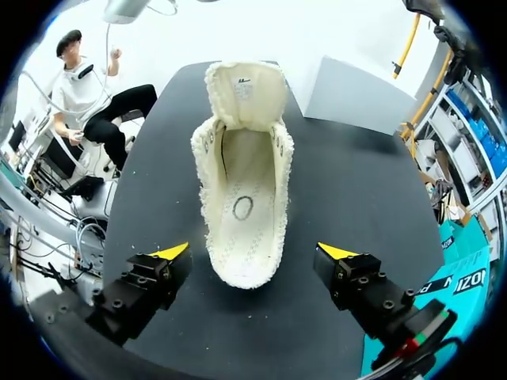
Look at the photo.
Q1. Width of the shoe seen at (242, 183) please. (Unit: cm) No need to be exact. Just the number.
A1. 7

